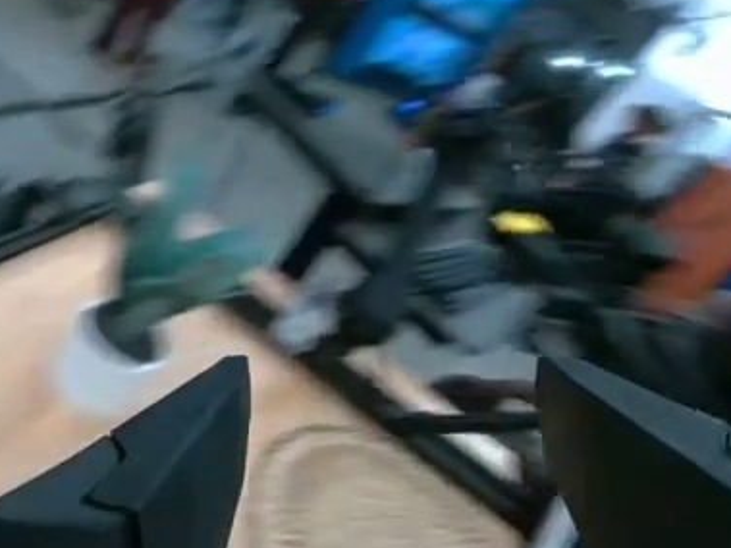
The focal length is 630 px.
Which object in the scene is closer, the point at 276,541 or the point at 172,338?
the point at 276,541

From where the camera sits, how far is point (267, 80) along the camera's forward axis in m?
1.308

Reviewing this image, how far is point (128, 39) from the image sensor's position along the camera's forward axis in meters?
3.496

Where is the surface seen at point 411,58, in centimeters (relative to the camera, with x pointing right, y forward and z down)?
(10.0, 137.4, -47.4)

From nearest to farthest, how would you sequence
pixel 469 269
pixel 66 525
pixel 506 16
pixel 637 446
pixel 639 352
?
pixel 66 525 → pixel 637 446 → pixel 639 352 → pixel 469 269 → pixel 506 16

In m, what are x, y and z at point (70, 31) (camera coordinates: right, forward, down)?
(-1.666, 3.394, -1.366)

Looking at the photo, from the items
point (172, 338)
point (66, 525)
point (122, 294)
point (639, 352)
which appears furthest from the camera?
point (172, 338)

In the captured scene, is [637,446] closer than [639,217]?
Yes

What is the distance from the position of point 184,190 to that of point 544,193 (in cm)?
33.5

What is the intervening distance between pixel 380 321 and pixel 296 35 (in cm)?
74.1

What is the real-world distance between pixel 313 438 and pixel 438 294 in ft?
1.647

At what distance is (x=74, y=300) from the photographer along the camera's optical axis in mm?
672

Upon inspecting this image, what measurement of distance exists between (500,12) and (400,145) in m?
0.403

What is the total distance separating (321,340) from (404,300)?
13.2 cm

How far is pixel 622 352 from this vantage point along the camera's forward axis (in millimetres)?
482

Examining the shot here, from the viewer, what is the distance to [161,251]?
1.771 ft

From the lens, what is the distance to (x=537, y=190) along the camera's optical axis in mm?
591

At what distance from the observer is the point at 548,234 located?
0.564m

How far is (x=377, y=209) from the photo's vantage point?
3.846ft

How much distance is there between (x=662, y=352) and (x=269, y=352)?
1.596 ft

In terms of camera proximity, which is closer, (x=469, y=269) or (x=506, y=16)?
(x=469, y=269)

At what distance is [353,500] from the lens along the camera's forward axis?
70.7cm

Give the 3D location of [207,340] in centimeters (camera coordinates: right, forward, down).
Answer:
(-19.6, 76.3, 8.2)
